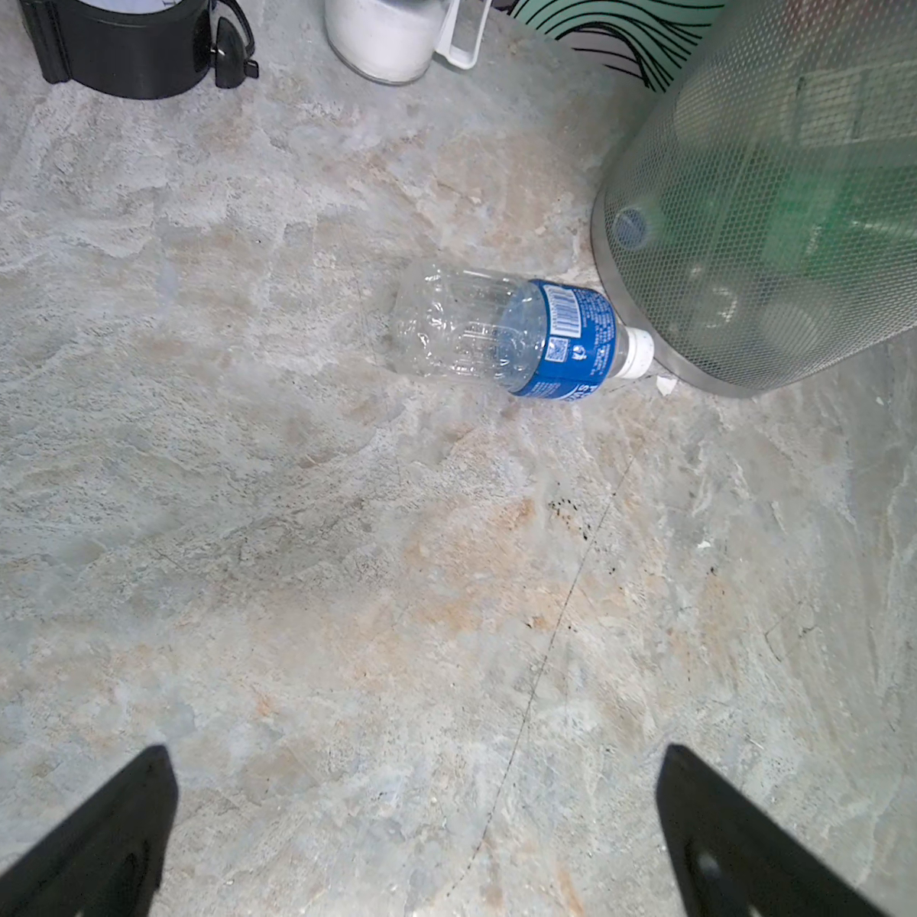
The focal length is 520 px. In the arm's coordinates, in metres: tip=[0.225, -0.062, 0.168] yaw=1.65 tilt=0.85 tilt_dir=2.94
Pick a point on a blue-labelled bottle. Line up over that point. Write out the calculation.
Blue-labelled bottle: pixel (526, 335)
Going straight down, the gripper lands at: (303, 708)
Offset right in the picture ≈ 0.103 m
Offset up in the picture ≈ 0.177 m
Picture right, in the arm's axes = (cos(yaw), sin(yaw)) = (cos(1.65), sin(1.65)) = (-0.079, 0.997)
Picture up, in the arm's axes = (-sin(yaw), cos(yaw)) = (-0.997, -0.079)
Move = offset right × picture right + offset up × picture up = 0.103 × (-0.079, 0.997) + 0.177 × (-0.997, -0.079) = (-0.185, 0.089) m
Target = tip + move = (0.225, -0.062) + (-0.185, 0.089) = (0.040, 0.027) m
Length of the move = √((-0.185)² + 0.089²) = 0.205 m
Lined up before the move (within 0.02 m)? 0.205 ≥ 0.02, so no
